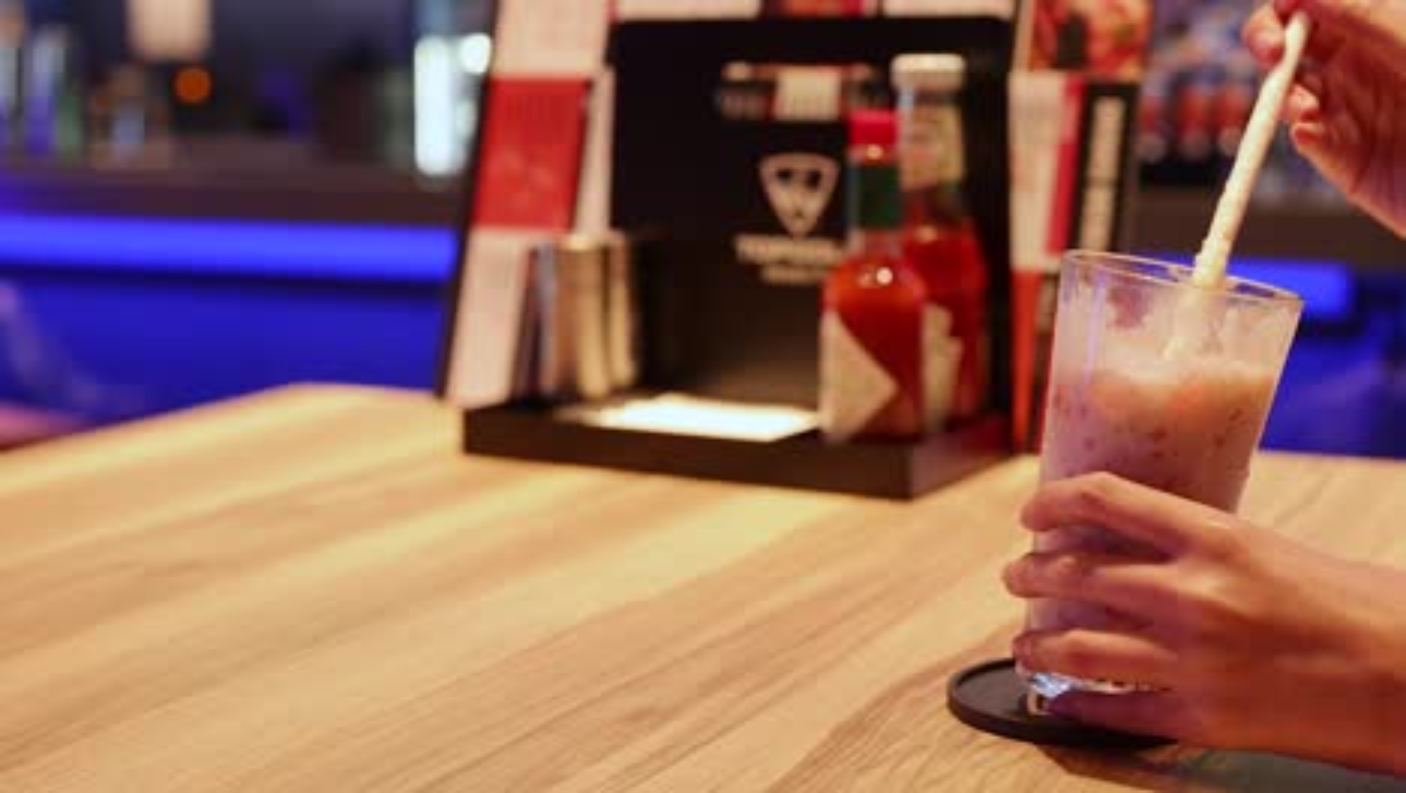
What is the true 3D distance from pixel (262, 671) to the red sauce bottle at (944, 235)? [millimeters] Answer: 495
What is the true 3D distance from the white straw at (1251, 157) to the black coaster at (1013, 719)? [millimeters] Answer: 212
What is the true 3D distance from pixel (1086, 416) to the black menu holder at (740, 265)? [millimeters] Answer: 576
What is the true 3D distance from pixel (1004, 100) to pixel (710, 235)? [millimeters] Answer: 178
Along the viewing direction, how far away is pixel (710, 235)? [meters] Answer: 1.558
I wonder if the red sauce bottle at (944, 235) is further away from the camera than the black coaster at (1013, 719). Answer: Yes.
